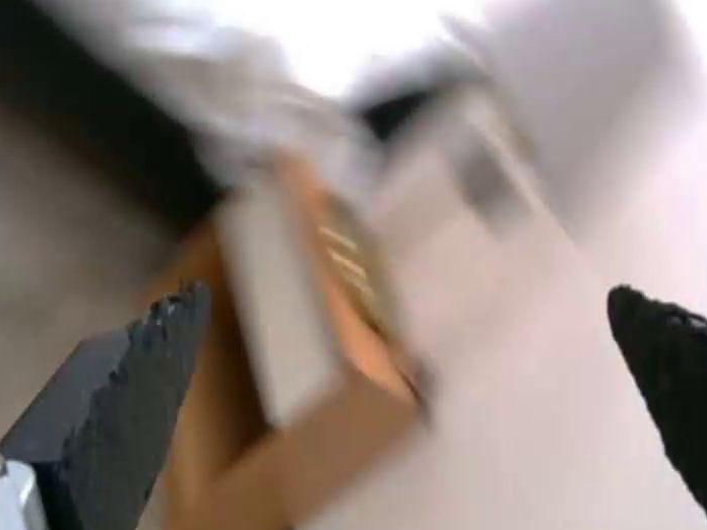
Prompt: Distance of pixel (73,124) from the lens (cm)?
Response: 96.7cm

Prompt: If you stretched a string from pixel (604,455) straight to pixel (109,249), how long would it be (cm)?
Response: 97.2cm

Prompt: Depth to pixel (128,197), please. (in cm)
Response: 102.5cm

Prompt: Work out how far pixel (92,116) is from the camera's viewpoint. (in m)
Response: 1.007m

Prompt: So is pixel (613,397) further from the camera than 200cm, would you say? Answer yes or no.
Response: no

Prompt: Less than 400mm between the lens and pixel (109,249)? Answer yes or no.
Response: no

